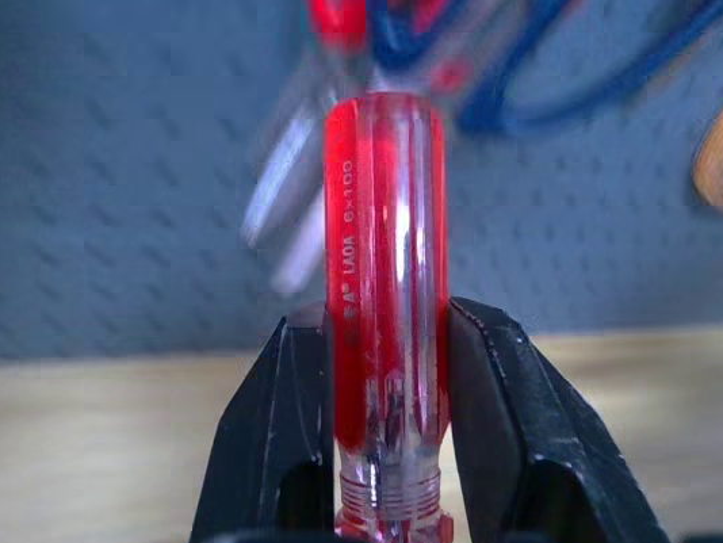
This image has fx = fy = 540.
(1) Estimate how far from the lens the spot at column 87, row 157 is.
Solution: 0.21 m or so.
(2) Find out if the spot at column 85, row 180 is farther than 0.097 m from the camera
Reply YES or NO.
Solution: YES.
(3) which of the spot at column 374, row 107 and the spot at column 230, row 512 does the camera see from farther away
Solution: That's the spot at column 374, row 107.
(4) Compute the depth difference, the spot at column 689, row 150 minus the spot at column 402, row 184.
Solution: Around 0.19 m deeper.
